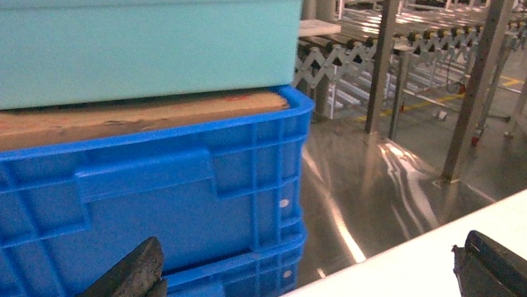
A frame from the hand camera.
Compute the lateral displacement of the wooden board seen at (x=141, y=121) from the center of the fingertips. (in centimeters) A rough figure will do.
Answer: left: 14 centimeters
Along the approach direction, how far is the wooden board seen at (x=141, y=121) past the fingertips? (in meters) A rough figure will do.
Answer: approximately 0.24 meters
